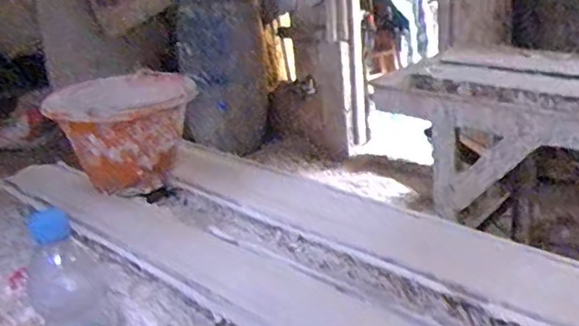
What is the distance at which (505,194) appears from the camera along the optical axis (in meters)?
2.200

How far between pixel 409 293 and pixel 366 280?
2.43 inches

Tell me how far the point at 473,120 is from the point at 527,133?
0.520 feet

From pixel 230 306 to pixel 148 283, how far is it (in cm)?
20.8

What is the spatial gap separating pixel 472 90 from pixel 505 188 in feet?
2.413

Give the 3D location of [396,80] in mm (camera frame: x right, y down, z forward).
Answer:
(334, -259, 1850)

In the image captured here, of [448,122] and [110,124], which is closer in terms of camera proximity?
[110,124]

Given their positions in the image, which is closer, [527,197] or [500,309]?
[500,309]

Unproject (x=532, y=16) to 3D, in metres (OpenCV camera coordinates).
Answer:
(1.032, -0.620, 2.503)

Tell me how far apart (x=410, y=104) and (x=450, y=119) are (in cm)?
13.4

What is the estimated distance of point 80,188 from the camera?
1035 millimetres

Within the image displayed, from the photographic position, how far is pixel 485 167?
165.9 cm

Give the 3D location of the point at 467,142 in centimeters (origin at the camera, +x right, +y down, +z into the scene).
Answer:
(50.6, -5.9, 168.2)

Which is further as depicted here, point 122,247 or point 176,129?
point 176,129

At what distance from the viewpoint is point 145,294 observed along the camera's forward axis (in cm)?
83.4

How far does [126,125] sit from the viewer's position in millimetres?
947

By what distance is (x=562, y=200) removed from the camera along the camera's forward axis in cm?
245.3

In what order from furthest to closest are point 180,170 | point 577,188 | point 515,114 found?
point 577,188
point 515,114
point 180,170

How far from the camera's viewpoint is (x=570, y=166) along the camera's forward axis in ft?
7.851

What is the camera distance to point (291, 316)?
0.697m

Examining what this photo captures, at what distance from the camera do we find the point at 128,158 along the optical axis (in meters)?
0.994

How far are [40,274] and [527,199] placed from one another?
6.887 ft

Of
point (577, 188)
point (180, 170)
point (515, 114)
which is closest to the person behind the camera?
point (180, 170)
